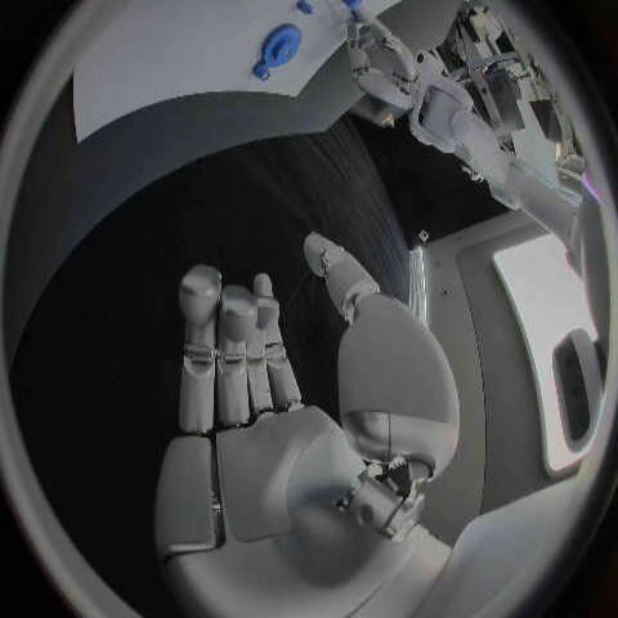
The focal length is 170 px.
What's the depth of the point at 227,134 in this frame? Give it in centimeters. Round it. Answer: about 24 cm
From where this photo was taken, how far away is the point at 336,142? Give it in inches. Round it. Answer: about 58 in
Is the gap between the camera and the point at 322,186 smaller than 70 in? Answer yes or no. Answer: yes
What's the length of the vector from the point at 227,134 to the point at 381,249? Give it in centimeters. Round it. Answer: about 202 cm
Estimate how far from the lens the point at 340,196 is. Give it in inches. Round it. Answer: about 51 in
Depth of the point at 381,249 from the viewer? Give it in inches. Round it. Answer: about 76 in
